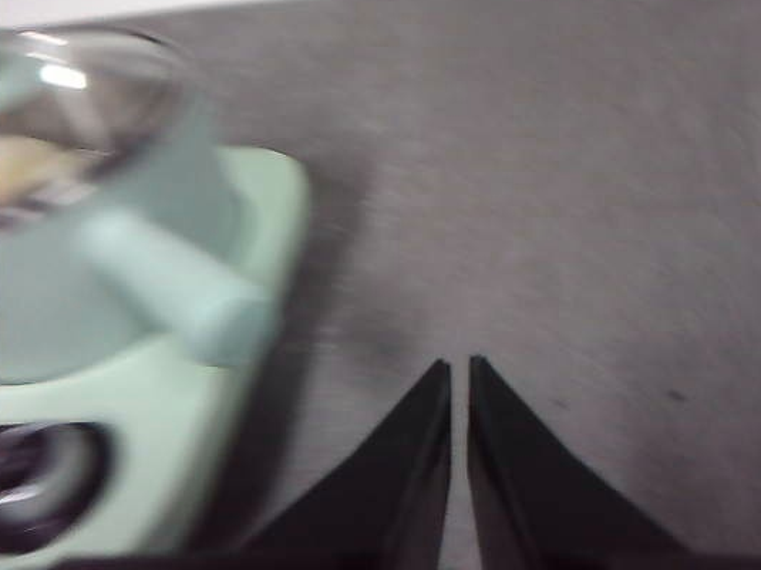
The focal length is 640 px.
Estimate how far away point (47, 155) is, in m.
0.309
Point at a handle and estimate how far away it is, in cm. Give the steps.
Position in the image: (222, 317)
Edge pixels: (153, 319), (200, 248)
Apparent size = √((200 - 153)² + (319 - 248)²) = 85 px
Real size ≈ 2.8 cm
Distance from the camera = focal length · real size / apparent size = 640 · 2.8 / 85 = 21.1 cm
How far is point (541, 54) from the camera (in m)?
0.536
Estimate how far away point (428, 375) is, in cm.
11.1
